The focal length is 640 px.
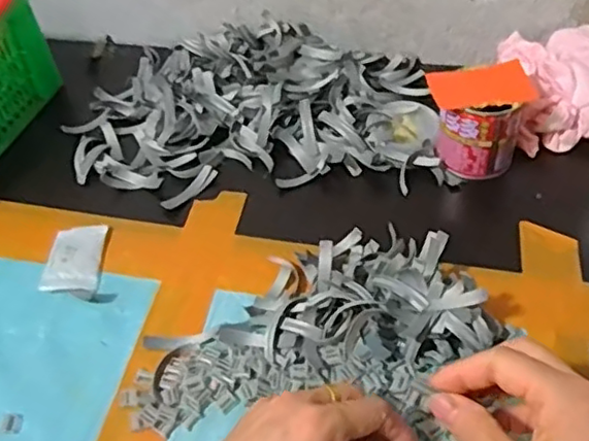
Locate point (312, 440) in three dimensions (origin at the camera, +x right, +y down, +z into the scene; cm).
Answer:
(0.9, 10.8, 31.5)

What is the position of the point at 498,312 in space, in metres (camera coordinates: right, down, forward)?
(0.143, 0.065, 0.446)

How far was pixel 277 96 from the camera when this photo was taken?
1.911 ft

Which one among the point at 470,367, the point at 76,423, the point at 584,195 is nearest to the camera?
the point at 470,367

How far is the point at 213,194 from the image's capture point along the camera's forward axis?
1.800 ft

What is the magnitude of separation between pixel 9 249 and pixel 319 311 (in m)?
0.259

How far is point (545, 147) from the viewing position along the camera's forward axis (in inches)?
21.81

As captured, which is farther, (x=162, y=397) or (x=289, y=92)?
(x=289, y=92)

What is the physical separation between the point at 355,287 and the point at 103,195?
24.6 centimetres

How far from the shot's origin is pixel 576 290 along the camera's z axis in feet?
1.497

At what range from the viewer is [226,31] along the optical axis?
644 mm

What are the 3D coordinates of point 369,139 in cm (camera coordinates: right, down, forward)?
(6.6, -7.1, 56.0)

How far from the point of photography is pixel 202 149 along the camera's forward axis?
0.578 metres

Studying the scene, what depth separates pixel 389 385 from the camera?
40.7 centimetres

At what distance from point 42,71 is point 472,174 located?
0.420m

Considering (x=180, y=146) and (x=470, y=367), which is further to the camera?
(x=180, y=146)

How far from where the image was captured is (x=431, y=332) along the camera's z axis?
41.2 centimetres

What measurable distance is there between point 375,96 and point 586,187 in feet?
0.654

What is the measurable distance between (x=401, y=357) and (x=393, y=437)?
0.231 ft

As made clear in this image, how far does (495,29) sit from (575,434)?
44.4cm

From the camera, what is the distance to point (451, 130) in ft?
1.681

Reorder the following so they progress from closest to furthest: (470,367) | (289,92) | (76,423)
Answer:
1. (470,367)
2. (76,423)
3. (289,92)
